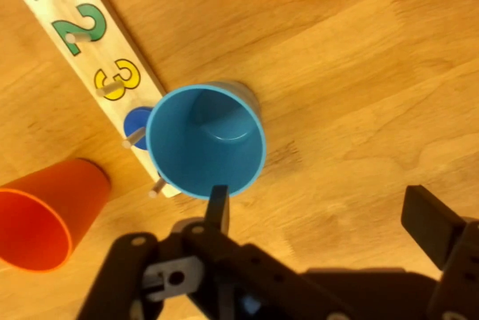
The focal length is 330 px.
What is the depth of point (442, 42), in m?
0.249
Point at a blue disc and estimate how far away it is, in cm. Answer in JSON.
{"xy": [138, 116], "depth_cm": 27.1}
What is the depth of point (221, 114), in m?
0.284
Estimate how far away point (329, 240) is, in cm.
32.9
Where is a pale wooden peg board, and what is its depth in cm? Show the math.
Pixel: (112, 48)
Endpoints: (73, 69), (126, 31)
Size in pixels = √((126 - 73)² + (69 - 31)²) = 65 px
Physical size ≈ 5.6 cm
Distance from the camera = focal length × physical size / size in pixels = 330 × 5.6 / 65 = 28.4 cm
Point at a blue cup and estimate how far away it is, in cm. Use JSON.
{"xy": [205, 140], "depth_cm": 28.5}
